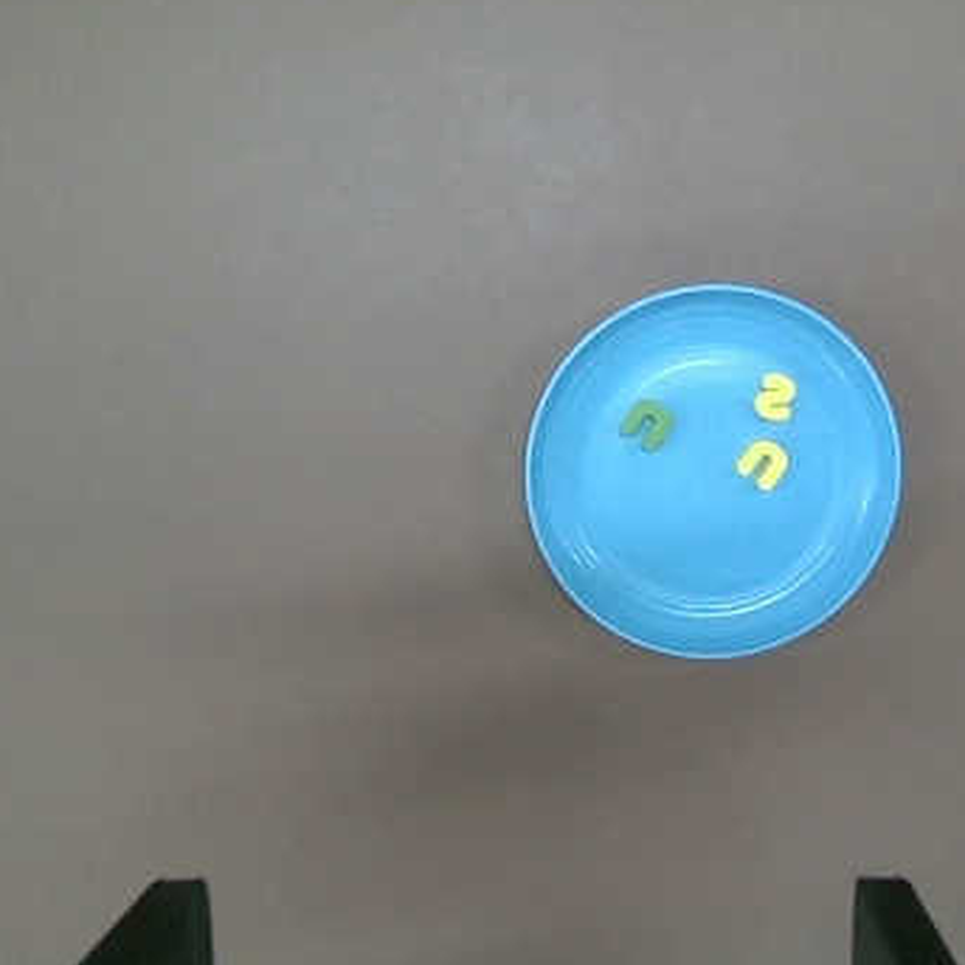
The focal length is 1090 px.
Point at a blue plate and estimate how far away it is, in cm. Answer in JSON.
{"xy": [713, 443], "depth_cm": 58.7}
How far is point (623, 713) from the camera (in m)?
0.615
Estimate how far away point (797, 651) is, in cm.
61.4
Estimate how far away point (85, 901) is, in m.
0.619
